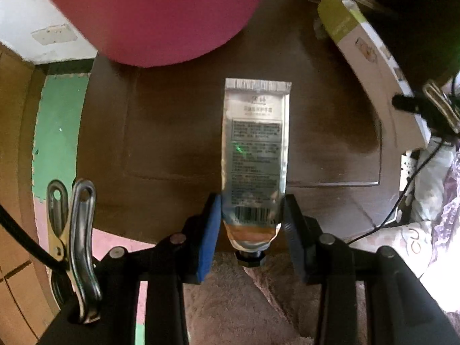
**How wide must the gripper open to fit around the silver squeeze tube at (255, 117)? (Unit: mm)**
37 mm

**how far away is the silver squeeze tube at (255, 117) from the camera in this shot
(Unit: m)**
0.115 m

